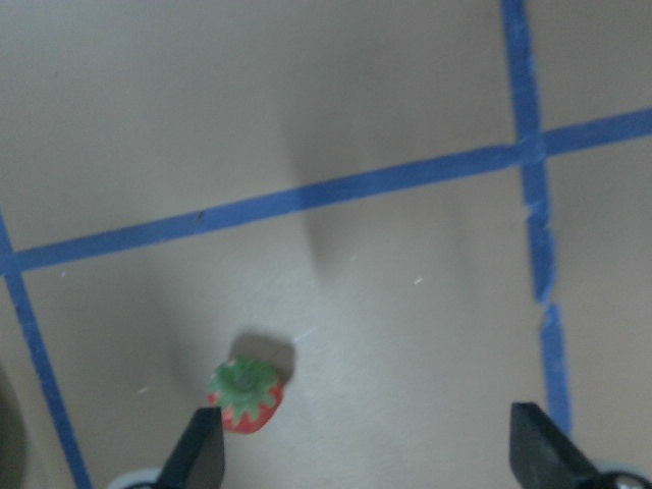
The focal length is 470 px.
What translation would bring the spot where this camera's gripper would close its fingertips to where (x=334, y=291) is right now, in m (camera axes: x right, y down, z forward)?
(-0.009, -0.038, 0.049)

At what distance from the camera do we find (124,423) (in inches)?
9.38

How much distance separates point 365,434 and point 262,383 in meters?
0.058

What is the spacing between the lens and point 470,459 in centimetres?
21.8

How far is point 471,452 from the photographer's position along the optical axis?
0.714 feet

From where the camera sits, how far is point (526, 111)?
0.184m

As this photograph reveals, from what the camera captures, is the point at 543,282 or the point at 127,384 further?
the point at 127,384

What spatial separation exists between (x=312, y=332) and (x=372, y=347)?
0.092 ft

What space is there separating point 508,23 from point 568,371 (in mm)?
145

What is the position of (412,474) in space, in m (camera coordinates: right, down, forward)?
(0.040, 0.108, 0.223)

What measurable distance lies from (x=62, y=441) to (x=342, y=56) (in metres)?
0.236

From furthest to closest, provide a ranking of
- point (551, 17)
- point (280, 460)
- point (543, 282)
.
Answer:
point (280, 460) > point (543, 282) > point (551, 17)

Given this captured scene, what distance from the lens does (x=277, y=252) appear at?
0.209 meters

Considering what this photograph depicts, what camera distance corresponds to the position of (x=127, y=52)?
199mm

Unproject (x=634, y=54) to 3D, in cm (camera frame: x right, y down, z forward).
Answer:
(11.5, -7.2, 17.6)

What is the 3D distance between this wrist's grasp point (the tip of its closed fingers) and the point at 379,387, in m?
0.058

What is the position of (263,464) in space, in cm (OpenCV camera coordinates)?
(-3.2, 10.7, 23.3)

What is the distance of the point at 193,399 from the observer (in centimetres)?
23.0

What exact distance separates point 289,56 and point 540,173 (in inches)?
4.37

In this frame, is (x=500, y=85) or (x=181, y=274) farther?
(x=181, y=274)

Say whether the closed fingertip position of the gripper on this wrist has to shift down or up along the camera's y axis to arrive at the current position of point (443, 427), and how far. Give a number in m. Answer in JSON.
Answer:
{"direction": "down", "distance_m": 0.025}

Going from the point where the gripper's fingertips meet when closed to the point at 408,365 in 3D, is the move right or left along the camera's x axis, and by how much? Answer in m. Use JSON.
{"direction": "right", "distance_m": 0.024}

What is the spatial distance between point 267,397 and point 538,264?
127 millimetres

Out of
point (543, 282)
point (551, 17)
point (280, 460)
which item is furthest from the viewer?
point (280, 460)

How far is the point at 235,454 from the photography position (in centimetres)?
23.4

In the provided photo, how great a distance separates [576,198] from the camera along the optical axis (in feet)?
0.620

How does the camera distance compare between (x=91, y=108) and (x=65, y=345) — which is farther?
(x=65, y=345)
